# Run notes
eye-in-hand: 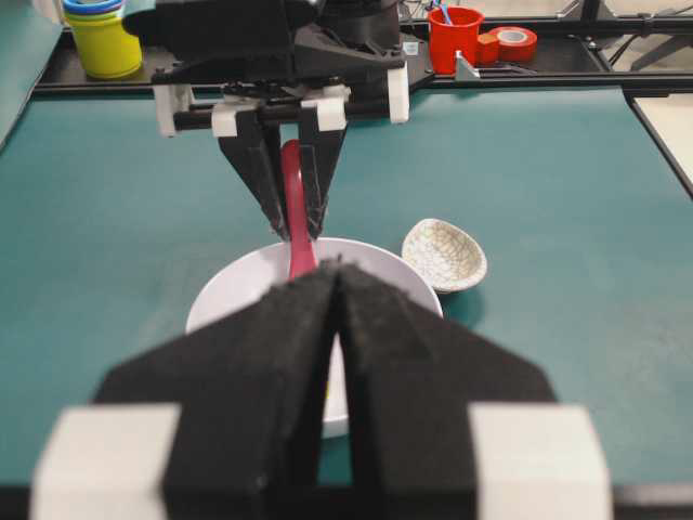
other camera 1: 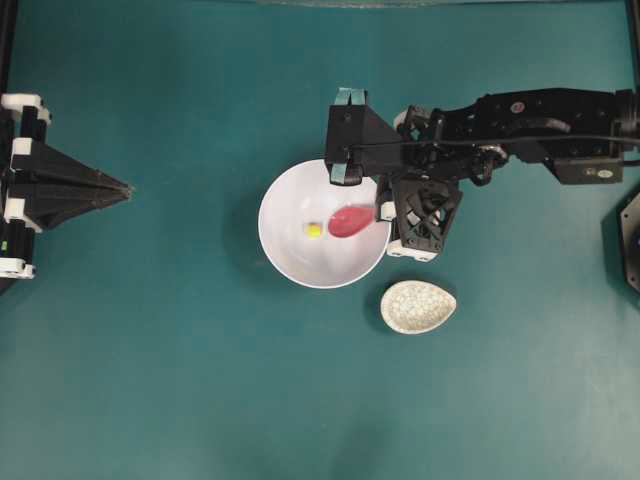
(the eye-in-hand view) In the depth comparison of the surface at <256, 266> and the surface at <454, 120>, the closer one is the surface at <256, 266>.
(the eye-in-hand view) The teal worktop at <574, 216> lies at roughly 0.619 m from the camera.
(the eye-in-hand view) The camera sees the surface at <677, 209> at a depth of 0.623 m.
